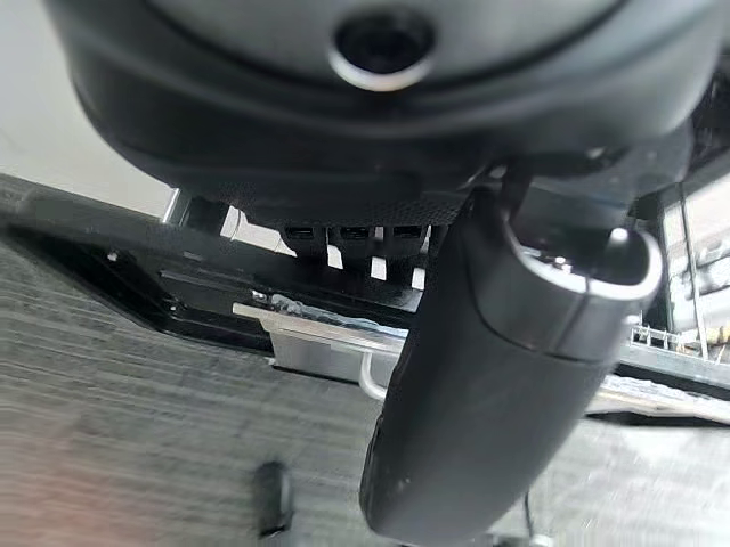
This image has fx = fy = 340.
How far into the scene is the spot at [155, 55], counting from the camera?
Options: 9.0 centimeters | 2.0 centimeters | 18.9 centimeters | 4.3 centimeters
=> 4.3 centimeters
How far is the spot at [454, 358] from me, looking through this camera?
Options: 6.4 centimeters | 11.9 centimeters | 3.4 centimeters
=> 6.4 centimeters
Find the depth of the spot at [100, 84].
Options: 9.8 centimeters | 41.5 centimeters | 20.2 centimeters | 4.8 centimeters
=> 4.8 centimeters
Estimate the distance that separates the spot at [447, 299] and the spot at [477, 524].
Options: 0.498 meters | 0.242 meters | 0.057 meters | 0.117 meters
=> 0.057 meters
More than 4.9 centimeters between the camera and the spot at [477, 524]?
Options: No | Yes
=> Yes
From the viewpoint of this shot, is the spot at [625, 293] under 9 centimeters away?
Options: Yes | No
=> Yes
